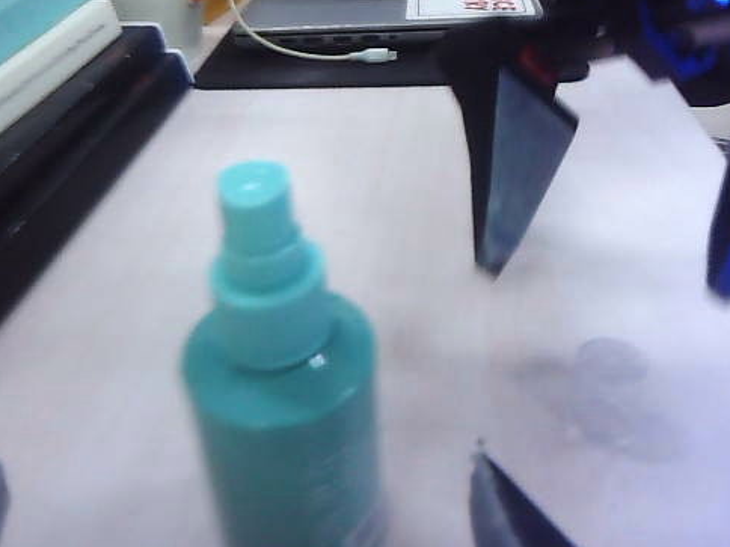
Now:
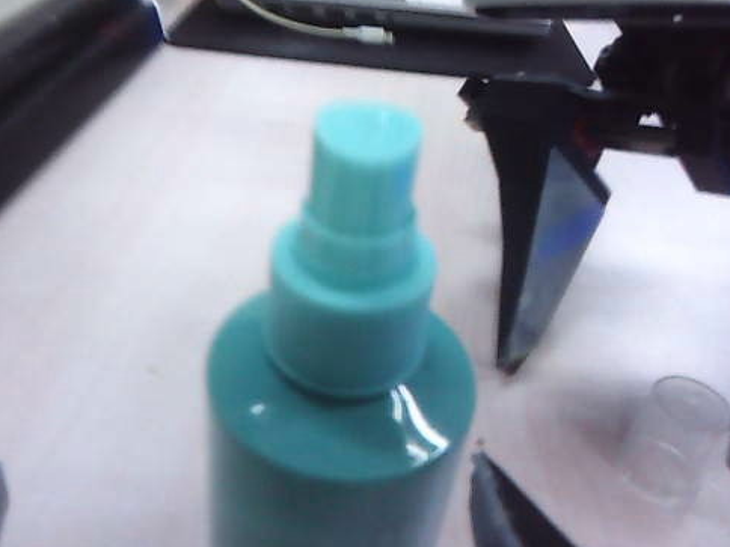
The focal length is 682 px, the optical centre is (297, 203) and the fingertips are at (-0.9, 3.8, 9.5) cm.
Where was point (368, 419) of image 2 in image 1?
[291, 382]
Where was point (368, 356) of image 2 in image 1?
[281, 338]
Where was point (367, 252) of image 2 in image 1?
[267, 265]
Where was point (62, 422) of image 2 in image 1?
[111, 421]
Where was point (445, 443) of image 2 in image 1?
[352, 390]
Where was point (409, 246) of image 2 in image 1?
[301, 253]
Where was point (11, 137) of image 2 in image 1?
[62, 191]
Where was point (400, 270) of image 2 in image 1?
[296, 272]
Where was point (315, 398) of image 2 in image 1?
[252, 373]
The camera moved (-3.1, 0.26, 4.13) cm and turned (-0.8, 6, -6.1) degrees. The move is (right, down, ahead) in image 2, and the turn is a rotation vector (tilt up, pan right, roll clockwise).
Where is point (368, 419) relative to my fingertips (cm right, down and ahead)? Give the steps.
Match in image 1: (291, 382)
Lens distortion: small
Corrected for the turn = (291, 382) rotated by (0.8, -6, 6.1) degrees = (201, 368)
Parallax in x = 201 - 368 = -167 px
Pixels from centre = 201 - 297 = -96 px
Depth = (focal length * move right - pixels from centre * move ahead) / parallax = (682 * (-3.1) - (-96) * 4.13) / (-167) = (-2114.2 - (-396.48)) / (-167) = -1717.72 / (-167) = 10.3 cm
Right of the camera = (x - centre x) * depth / focal length = (368 - 297) * 10.3 / 682 = 1.1 cm
Down from the camera = (y - centre y) * depth / focal length = (419 - 203) * 10.3 / 682 = 3.3 cm
Offset = (right, down, depth) - fingertips = (1.1, 3.3, 10.3) - (-0.9, 3.8, 9.5) = (2.0, -0.5, 0.8) cm
Would the fingertips close on that exact spot? maybe
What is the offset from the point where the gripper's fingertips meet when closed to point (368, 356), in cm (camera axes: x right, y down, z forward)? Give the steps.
Match in image 1: (281, 338)
Lens distortion: small
Corrected for the turn = (281, 338) rotated by (0.8, -6, 6.1) degrees = (195, 323)
Parallax in x = 195 - 368 = -173 px
Pixels from centre = 195 - 297 = -102 px
Depth = (focal length * move right - pixels from centre * move ahead) / parallax = (682 * (-3.1) - (-102) * 4.13) / (-173) = (-2114.2 - (-421.26)) / (-173) = -1692.94 / (-173) = 9.8 cm
Right of the camera = (x - centre x) * depth / focal length = (368 - 297) * 9.8 / 682 = 1.0 cm
Down from the camera = (y - centre y) * depth / focal length = (356 - 203) * 9.8 / 682 = 2.2 cm
Offset = (right, down, depth) - fingertips = (1.0, 2.2, 9.8) - (-0.9, 3.8, 9.5) = (1.9, -1.6, 0.3) cm
Would the fingertips close on that exact spot? maybe
